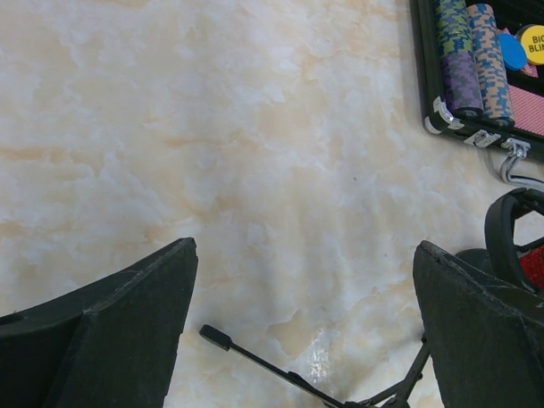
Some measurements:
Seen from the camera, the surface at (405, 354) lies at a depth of 30.8 cm.
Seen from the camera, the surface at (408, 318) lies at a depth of 31.9 cm.
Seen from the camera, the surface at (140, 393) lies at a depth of 10.4 cm.
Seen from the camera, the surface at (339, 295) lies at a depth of 30.5 cm.
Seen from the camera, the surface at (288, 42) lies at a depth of 36.8 cm.
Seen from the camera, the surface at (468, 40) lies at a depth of 38.7 cm.
